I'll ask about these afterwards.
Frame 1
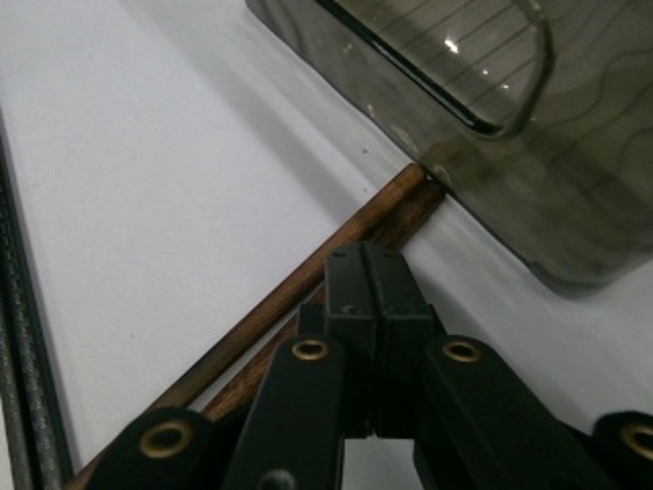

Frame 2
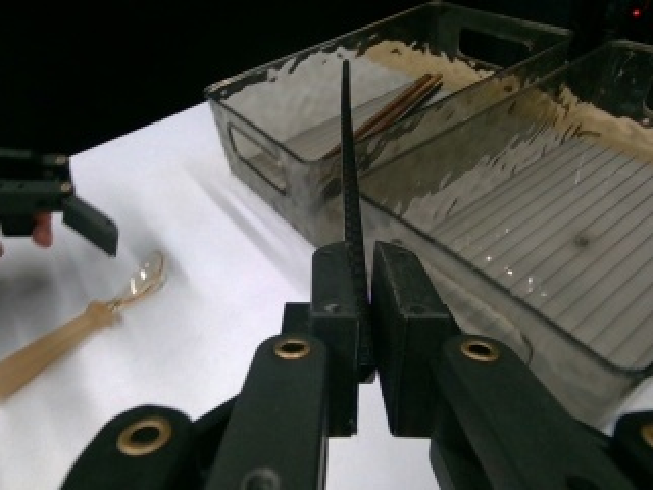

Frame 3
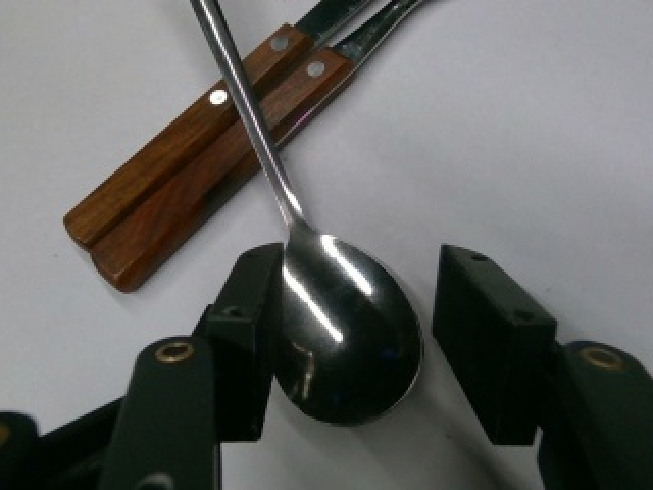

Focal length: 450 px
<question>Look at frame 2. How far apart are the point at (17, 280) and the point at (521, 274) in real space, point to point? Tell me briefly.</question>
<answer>About 14.1 inches apart.</answer>
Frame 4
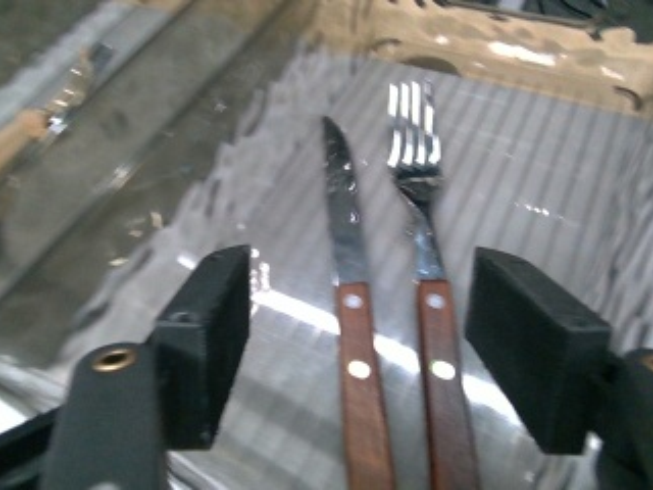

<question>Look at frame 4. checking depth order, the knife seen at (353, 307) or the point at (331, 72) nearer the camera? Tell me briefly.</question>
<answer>The knife seen at (353, 307) is closer.</answer>
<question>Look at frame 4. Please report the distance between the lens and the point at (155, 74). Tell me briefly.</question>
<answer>Its depth is about 7.1 inches.</answer>
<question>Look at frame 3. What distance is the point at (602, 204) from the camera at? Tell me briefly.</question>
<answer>That's 4.5 inches.</answer>
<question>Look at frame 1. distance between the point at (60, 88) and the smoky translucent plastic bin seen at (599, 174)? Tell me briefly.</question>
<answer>Around 6.5 inches, point to point.</answer>
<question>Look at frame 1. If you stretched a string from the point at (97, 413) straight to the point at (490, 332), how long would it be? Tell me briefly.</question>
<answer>Looks like 3.9 inches.</answer>
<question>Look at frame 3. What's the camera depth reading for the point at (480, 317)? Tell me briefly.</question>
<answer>Around 2.9 inches.</answer>
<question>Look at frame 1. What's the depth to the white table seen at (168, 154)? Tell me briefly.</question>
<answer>About 5.4 inches from the camera.</answer>
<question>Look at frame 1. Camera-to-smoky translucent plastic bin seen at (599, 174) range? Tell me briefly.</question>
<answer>Roughly 3.0 inches.</answer>
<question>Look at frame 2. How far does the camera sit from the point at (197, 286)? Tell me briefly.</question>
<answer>The point at (197, 286) sits about 12.0 inches away.</answer>
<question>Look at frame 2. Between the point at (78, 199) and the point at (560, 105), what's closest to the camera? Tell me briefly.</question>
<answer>The closer one is the point at (78, 199).</answer>
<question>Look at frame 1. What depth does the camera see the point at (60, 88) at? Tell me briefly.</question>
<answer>The camera is 6.0 inches from the point at (60, 88).</answer>
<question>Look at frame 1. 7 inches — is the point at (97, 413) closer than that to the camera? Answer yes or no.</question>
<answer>yes</answer>
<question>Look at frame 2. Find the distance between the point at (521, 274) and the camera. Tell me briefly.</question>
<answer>It's about 10.9 inches away.</answer>
